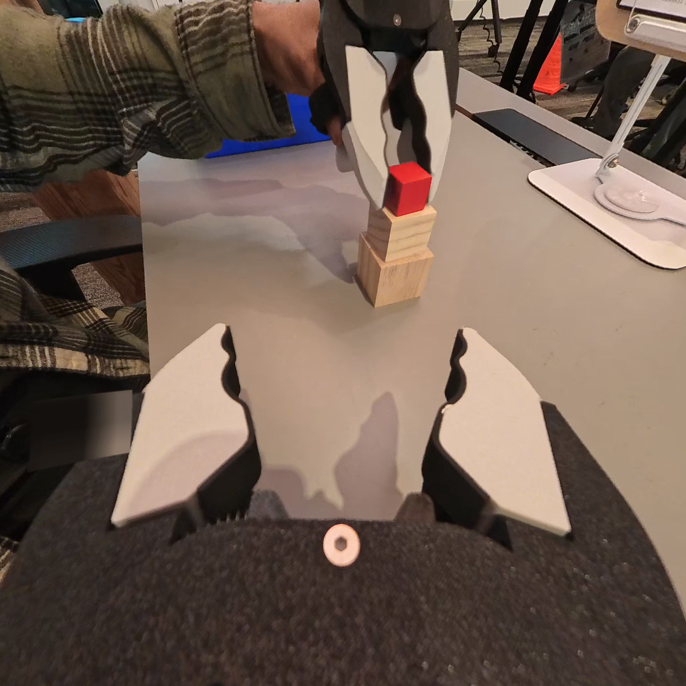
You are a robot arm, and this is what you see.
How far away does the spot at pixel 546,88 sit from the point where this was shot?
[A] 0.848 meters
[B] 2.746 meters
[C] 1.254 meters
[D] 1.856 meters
B
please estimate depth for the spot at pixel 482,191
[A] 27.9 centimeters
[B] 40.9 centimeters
B
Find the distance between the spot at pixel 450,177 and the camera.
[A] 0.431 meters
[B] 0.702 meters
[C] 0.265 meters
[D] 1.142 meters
A
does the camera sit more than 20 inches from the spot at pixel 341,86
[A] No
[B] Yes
A
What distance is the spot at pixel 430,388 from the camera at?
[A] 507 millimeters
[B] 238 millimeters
B
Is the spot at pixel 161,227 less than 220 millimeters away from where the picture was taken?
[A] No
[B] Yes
A
